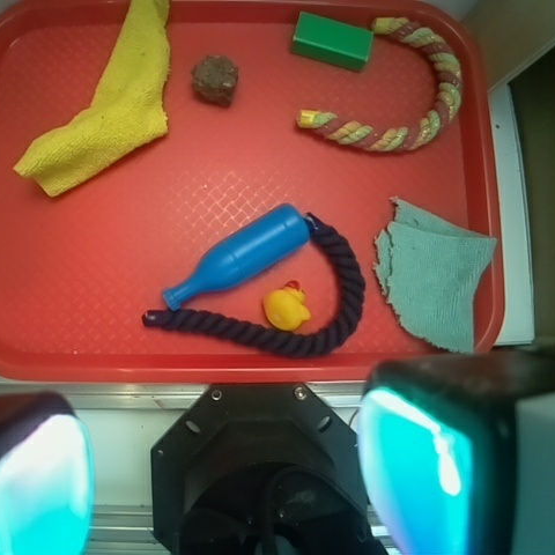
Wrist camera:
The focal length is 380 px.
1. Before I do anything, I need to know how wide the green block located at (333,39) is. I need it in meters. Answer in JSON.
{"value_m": 0.034}
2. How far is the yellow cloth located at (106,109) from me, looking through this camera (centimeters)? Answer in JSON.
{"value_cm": 26.7}
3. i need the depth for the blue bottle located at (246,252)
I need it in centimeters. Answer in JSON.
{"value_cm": 26.4}
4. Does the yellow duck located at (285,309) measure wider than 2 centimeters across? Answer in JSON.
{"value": true}
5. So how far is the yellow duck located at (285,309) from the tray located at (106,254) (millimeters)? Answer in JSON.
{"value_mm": 139}
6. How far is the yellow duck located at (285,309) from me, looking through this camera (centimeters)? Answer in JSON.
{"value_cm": 26.8}
